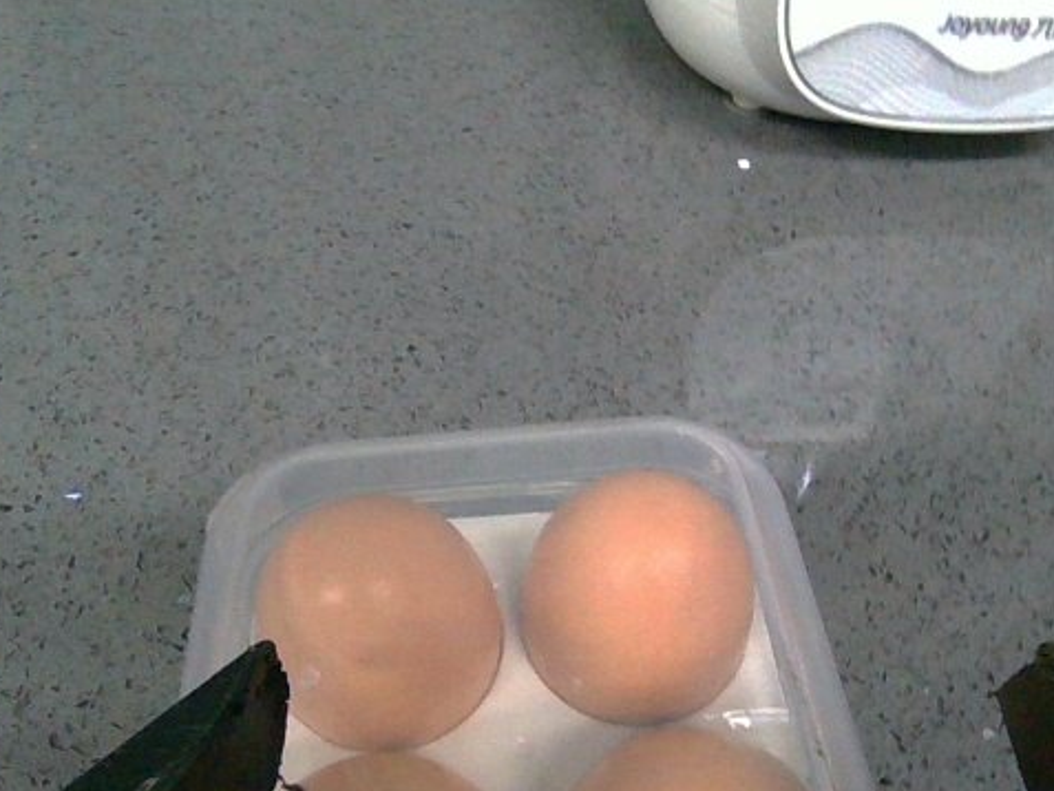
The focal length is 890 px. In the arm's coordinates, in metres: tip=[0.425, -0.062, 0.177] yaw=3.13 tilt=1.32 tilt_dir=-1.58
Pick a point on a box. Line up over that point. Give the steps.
Box: at (527, 752)
Spot straight below the gripper: (625, 789)
Gap right in the picture: about -0.014 m
Gap up in the picture: about 0.016 m
Picture right, in the arm's axes = (cos(yaw), sin(yaw)) = (cos(3.13), sin(3.13)) = (-1.000, 0.012)
Picture up, in the arm's axes = (-sin(yaw), cos(yaw)) = (-0.012, -1.000)
Move = gap right * picture right + gap up * picture up = -0.014 * (-1.000, 0.012) + 0.016 * (-0.012, -1.000) = (0.014, -0.016) m
Target = tip + move = (0.425, -0.062) + (0.014, -0.016) = (0.439, -0.078) m
Distance to move = sqrt(0.014^2 + (-0.016)^2) = 0.021 m
Lined up before moving (within 0.02 m)? 0.021 >= 0.02, so no
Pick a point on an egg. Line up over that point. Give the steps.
Egg: at (378, 608)
Spot straight below the gripper: (625, 789)
Gap right in the picture: about -0.036 m
Gap up in the picture: about 0.025 m
Picture right, in the arm's axes = (cos(yaw), sin(yaw)) = (cos(3.13), sin(3.13)) = (-1.000, 0.012)
Picture up, in the arm's axes = (-sin(yaw), cos(yaw)) = (-0.012, -1.000)
Move = gap right * picture right + gap up * picture up = -0.036 * (-1.000, 0.012) + 0.025 * (-0.012, -1.000) = (0.036, -0.025) m
Target = tip + move = (0.425, -0.062) + (0.036, -0.025) = (0.461, -0.087) m
Distance to move = sqrt(0.036^2 + (-0.025)^2) = 0.044 m
Lined up before moving (within 0.02 m)? 0.044 >= 0.02, so no
